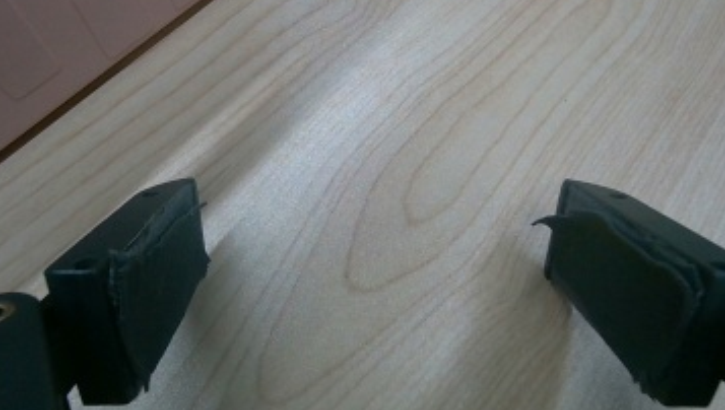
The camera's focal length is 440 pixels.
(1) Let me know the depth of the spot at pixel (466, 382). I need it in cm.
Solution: 9.2 centimetres.
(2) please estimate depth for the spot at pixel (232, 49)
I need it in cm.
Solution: 12.8 centimetres.
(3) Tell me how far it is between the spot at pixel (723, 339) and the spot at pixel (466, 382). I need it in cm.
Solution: 4.5 centimetres.
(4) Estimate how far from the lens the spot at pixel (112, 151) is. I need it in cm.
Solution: 11.1 centimetres.
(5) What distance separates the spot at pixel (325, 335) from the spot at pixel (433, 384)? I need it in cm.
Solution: 2.5 centimetres.
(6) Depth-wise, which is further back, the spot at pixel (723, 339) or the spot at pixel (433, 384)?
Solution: The spot at pixel (433, 384).
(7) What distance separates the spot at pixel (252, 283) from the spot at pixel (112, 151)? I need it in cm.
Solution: 5.3 centimetres.
